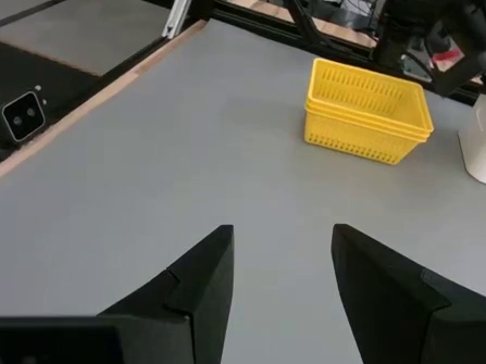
what depth is the yellow basket at (368, 116) at
Give it in mm. 407mm
Tell me how wide the yellow basket at (368, 116) is. Give it in mm. 145mm
